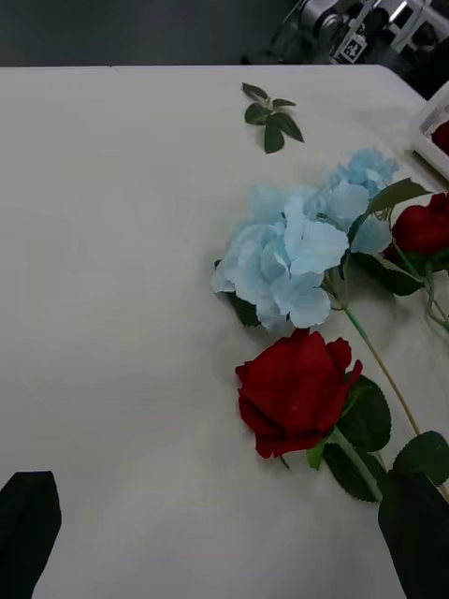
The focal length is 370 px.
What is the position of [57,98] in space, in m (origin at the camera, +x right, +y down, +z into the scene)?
(-0.164, -0.200, 0.361)

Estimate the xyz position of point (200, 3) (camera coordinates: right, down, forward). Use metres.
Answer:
(-0.177, -2.415, 2.951)

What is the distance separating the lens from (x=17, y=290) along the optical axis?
9.44 inches

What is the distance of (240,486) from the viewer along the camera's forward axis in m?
0.230

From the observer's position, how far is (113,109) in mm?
388

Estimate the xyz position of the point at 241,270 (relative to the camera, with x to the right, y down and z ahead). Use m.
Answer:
(0.014, -0.021, 0.261)

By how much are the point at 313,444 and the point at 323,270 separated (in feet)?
0.365

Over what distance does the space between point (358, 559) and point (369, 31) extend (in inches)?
84.36

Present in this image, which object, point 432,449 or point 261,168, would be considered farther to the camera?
point 261,168

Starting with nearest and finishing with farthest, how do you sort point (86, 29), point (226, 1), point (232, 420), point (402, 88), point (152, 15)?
point (232, 420) < point (402, 88) < point (86, 29) < point (152, 15) < point (226, 1)

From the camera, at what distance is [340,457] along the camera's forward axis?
0.259 meters

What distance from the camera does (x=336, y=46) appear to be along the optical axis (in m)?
1.878

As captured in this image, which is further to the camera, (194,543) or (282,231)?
(282,231)

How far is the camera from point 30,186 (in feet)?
0.952

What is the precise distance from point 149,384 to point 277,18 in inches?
171.90

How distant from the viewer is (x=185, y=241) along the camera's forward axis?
0.327m

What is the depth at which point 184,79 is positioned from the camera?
48.7cm

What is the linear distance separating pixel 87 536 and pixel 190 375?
0.109 m

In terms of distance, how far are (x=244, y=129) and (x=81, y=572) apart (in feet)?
1.561

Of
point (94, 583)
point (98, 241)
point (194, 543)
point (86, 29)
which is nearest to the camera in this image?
point (94, 583)

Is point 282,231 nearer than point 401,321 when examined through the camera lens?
Yes

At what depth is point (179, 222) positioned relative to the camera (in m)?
0.336

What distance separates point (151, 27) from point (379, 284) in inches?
107.01
